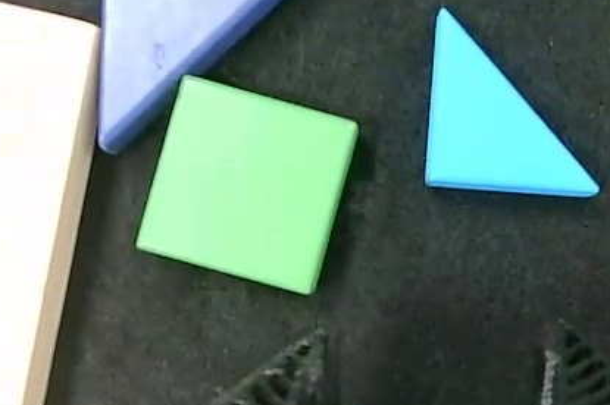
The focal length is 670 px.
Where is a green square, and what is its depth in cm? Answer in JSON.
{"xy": [247, 185], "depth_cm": 13.7}
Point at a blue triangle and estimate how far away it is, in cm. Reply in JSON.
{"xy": [490, 141], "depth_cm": 13.4}
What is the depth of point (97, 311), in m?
0.142
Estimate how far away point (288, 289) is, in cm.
13.7
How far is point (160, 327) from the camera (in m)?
0.142
